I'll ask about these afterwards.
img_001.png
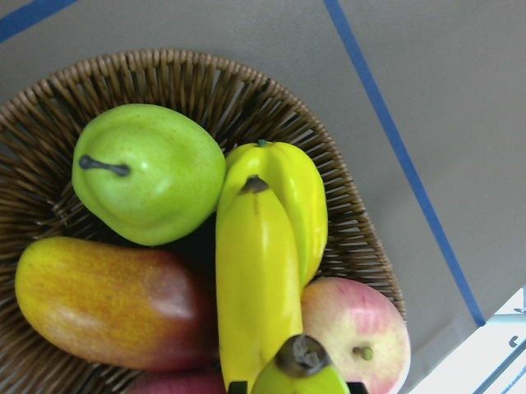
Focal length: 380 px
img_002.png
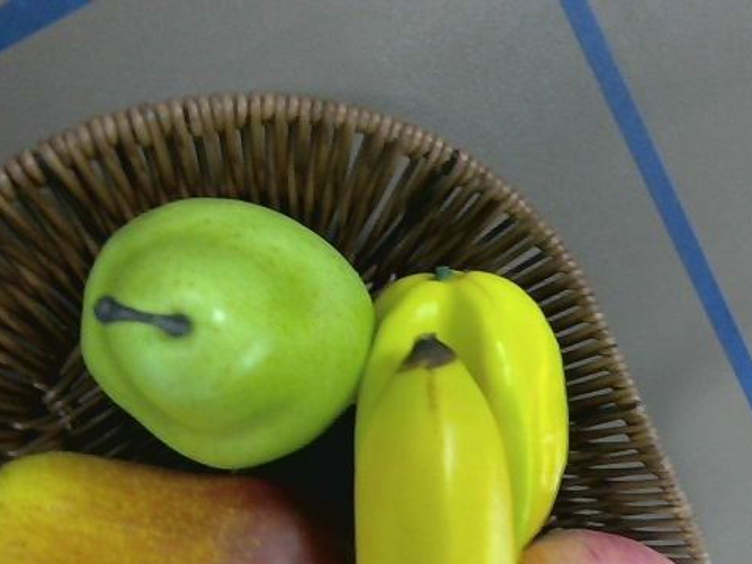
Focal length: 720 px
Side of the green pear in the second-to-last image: left.
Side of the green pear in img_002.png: left.
